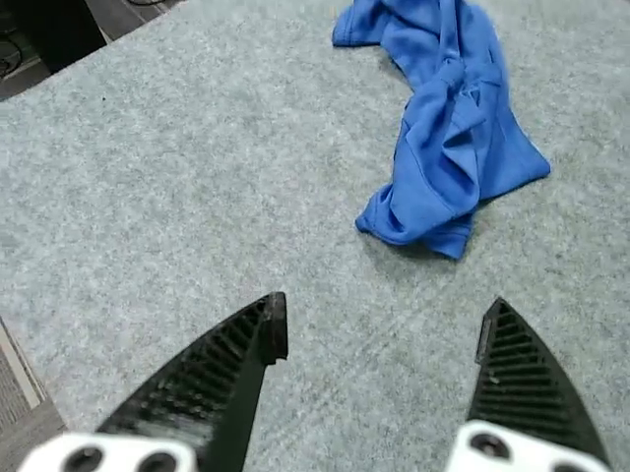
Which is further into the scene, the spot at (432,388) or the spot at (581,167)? The spot at (581,167)
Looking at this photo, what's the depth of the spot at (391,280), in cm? 32.0cm
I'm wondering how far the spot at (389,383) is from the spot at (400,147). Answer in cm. 16.7cm
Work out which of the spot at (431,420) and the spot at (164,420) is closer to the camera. The spot at (164,420)
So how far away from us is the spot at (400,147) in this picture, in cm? 33.5cm
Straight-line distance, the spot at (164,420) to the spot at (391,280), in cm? 25.2cm
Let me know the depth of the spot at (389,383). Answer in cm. 28.9cm
